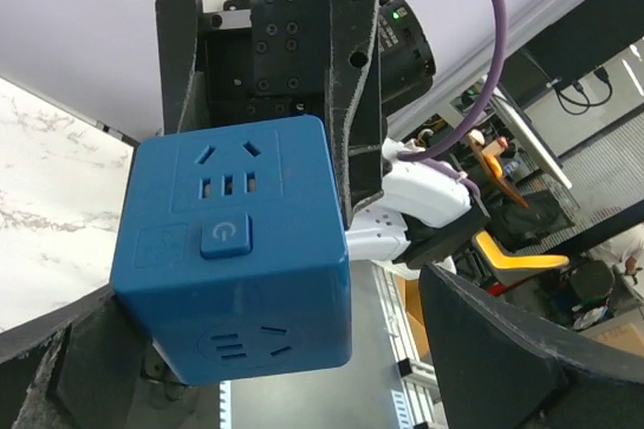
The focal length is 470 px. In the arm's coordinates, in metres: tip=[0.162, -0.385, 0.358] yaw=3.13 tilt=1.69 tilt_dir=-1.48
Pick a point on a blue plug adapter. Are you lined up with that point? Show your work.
Blue plug adapter: pixel (232, 261)
Spot straight below the gripper: below the image
Error right in the image ~ -0.030 m
Error up in the image ~ -0.025 m (measured parallel to the ground, though from here the point appears above the landing spot)
Image right, in the arm's axes = (cos(yaw), sin(yaw)) = (cos(3.13), sin(3.13)) = (-1.000, 0.012)
Image up, in the arm's axes = (-sin(yaw), cos(yaw)) = (-0.012, -1.000)
Move = error right * image right + error up * image up = -0.030 * (-1.000, 0.012) + (-0.025) * (-0.012, -1.000) = (0.030, 0.025) m
New position = tip + move = (0.162, -0.385) + (0.030, 0.025) = (0.192, -0.360) m
Length of the move = sqrt(0.030**2 + 0.025**2) = 0.039 m
Lined up (within 0.02 m)? 0.039 >= 0.02, so no
